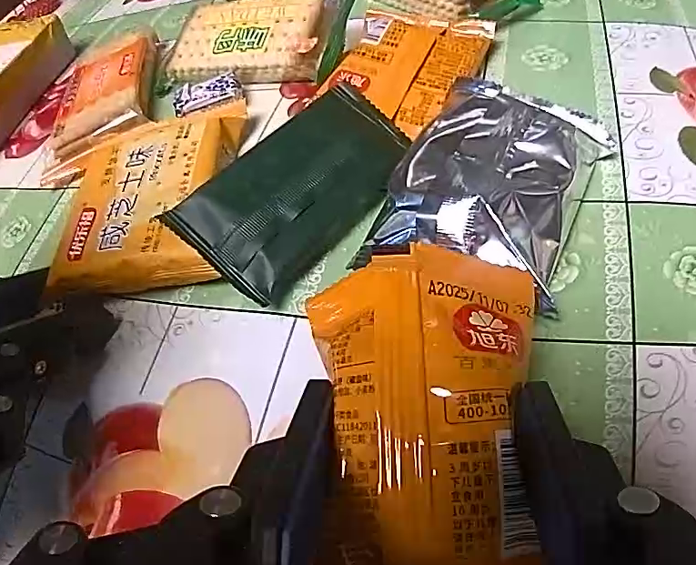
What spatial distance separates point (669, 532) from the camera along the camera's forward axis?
0.063 meters

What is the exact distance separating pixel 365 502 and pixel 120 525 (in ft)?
0.316

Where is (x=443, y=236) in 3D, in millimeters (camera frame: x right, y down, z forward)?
(28, -14, 163)

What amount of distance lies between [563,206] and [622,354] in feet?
0.203

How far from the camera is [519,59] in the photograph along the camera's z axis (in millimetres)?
245

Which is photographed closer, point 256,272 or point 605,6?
point 256,272

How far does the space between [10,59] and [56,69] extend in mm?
86

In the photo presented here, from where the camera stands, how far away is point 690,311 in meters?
0.151

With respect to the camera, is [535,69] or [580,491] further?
[535,69]

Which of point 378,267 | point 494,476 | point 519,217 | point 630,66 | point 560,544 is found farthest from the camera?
point 630,66

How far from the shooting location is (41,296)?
7.83 inches

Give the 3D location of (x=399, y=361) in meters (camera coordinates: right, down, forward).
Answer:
(0.010, 0.016, 0.114)

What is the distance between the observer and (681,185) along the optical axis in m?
0.180

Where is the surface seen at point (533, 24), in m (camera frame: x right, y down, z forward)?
(0.096, -0.137, 0.262)

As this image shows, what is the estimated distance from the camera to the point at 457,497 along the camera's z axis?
100 mm

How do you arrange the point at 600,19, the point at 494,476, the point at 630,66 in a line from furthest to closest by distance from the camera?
the point at 600,19
the point at 630,66
the point at 494,476

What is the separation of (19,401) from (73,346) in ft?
0.135

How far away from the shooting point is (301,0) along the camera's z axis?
26.0 centimetres

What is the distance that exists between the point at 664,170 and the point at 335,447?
0.162 metres

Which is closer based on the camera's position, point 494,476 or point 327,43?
point 494,476

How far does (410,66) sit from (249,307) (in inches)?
4.98

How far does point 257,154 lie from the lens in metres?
0.203

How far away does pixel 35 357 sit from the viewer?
162 millimetres
